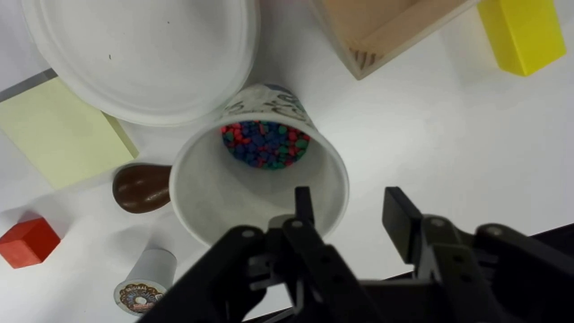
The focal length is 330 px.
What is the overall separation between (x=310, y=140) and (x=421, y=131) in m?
0.098

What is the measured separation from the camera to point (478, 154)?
28.1cm

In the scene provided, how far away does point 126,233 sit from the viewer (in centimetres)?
31.4

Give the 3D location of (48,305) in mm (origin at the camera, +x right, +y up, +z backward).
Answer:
(-267, -156, -364)

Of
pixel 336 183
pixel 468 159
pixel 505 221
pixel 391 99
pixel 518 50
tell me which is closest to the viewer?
pixel 336 183

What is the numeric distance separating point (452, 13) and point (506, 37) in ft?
0.270

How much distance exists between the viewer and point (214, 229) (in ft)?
0.579

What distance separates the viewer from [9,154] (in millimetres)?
270

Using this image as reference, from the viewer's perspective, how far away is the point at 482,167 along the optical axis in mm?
288

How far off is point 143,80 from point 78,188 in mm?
124

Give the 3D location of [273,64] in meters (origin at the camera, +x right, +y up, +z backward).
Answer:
(-0.011, 0.072, -0.238)

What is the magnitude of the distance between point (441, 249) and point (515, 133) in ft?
0.745

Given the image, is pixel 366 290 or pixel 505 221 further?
pixel 505 221

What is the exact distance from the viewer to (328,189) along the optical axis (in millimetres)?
185

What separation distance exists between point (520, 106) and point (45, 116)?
1.189ft

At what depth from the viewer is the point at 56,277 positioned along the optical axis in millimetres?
342

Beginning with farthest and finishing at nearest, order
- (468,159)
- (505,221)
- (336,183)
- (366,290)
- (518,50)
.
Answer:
(505,221), (468,159), (518,50), (336,183), (366,290)

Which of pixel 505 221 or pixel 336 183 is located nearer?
pixel 336 183

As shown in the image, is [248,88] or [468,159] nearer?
[248,88]

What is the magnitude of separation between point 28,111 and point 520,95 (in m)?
0.370

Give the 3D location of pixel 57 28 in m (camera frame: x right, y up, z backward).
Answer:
(-0.150, 0.087, -0.213)

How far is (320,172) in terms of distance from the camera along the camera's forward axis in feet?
0.668

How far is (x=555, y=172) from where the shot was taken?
11.53 inches
